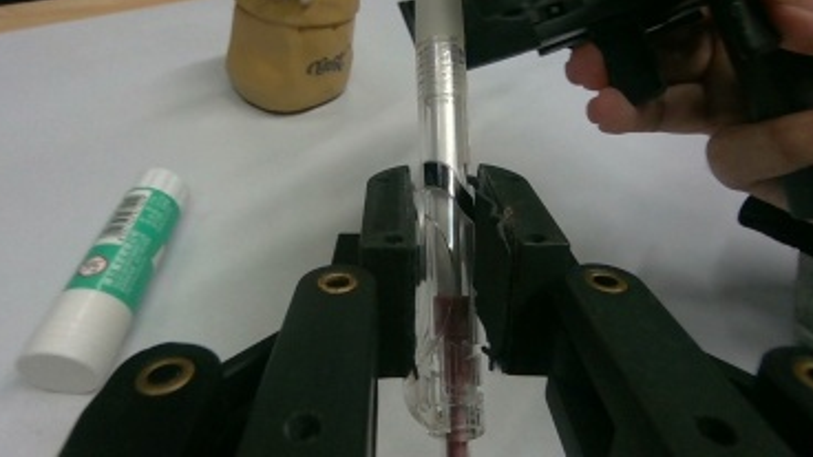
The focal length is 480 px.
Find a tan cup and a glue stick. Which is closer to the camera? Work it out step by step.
Tan cup: pixel (288, 60), depth ~ 28.7 cm
Glue stick: pixel (71, 352), depth ~ 15.0 cm
Comparison: 15.0 < 28.7
Closer: glue stick
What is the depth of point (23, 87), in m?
0.289
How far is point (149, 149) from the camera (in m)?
0.265
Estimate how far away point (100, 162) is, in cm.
25.0
